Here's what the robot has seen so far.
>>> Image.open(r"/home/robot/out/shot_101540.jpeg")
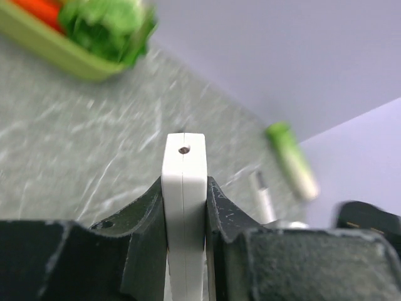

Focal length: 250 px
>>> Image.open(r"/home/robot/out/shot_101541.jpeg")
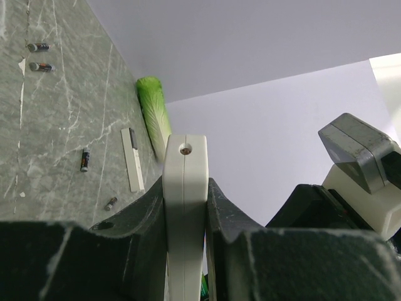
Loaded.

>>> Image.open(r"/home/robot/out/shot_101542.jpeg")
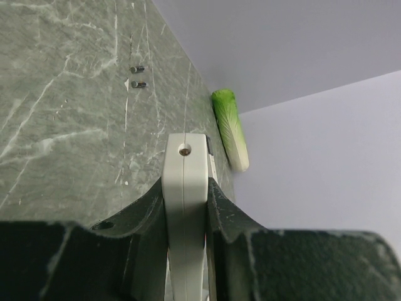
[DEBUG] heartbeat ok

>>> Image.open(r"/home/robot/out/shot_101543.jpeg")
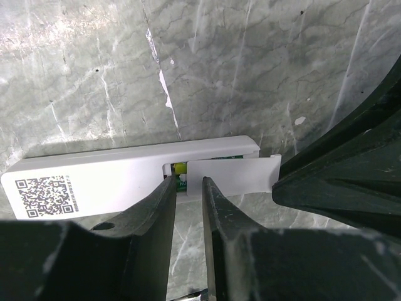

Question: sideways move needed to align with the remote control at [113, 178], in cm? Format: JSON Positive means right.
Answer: {"right_cm": -4.4}

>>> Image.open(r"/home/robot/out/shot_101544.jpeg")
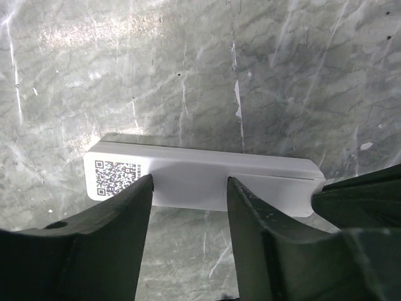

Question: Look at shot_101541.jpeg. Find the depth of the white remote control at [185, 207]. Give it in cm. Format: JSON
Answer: {"result_cm": 11.2}

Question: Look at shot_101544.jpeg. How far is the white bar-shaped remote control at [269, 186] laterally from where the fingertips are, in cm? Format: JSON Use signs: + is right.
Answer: {"right_cm": 5.0}

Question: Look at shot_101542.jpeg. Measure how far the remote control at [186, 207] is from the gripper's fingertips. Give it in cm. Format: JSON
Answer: {"result_cm": 3.6}

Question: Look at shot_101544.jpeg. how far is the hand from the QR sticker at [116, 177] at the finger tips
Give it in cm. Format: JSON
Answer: {"result_cm": 4.6}

